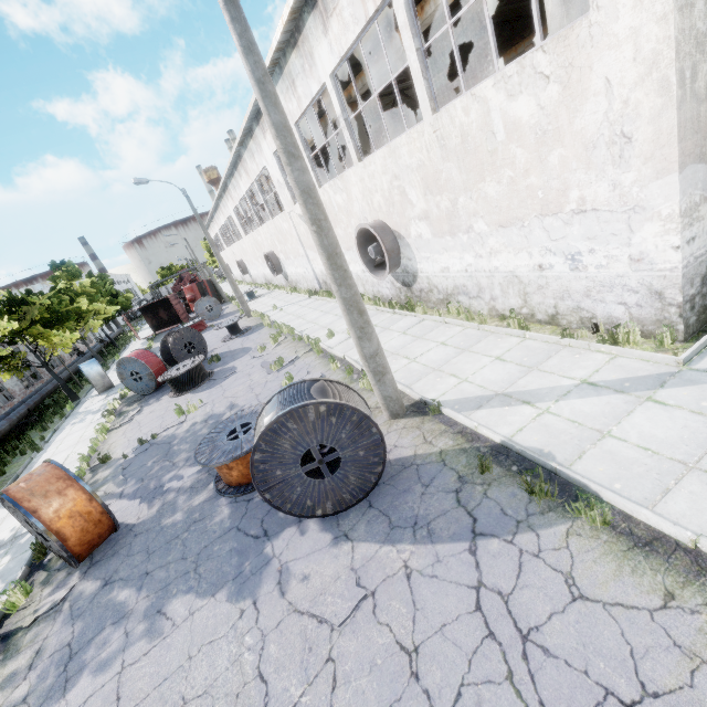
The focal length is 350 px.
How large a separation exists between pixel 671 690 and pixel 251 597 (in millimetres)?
4626

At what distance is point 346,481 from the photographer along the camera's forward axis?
562 centimetres

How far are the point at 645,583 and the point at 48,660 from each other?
8.14 m

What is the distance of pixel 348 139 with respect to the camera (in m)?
12.0

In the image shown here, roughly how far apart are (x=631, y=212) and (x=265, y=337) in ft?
50.7

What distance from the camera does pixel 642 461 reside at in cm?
462

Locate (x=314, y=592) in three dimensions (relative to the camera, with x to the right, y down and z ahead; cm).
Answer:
(-52, 320, 473)

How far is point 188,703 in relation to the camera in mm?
4102

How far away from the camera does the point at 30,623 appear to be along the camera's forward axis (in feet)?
20.1

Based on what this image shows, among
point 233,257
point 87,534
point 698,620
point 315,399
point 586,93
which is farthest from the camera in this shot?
point 233,257

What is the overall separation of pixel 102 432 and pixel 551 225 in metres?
16.3

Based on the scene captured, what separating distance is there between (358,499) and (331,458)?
0.92 m

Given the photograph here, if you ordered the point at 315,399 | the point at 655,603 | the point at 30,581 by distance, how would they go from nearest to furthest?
the point at 655,603 < the point at 315,399 < the point at 30,581

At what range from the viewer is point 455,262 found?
10367 millimetres

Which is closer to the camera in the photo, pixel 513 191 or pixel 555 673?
pixel 555 673

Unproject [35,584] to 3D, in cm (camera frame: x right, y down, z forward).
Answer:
(-636, 463, 708)

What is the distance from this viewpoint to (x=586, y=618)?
343cm

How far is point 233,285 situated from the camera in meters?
24.4

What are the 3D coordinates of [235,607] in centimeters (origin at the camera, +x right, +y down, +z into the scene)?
(-166, 357, 498)

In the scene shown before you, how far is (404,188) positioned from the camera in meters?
10.7

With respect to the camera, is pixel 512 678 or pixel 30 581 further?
pixel 30 581

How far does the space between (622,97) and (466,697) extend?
7.91 m

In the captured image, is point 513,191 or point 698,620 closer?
point 698,620
